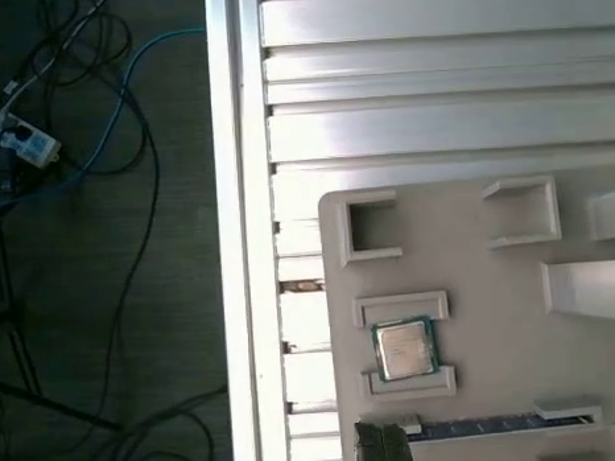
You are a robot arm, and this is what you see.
Q: Depth estimate for the spot at pixel <106, 12>, please. Use millimeters.
A: 1252 millimetres
Q: how about the cpu at pixel <404, 349>, is it farther than 400 millimetres from the camera
Reply YES or NO.
A: NO
Q: How far off is the spot at pixel <159, 52> from whoever took this picture in millimeters?
A: 1241 millimetres
Q: depth of the spot at pixel <421, 252>
Use millimeters.
A: 336 millimetres
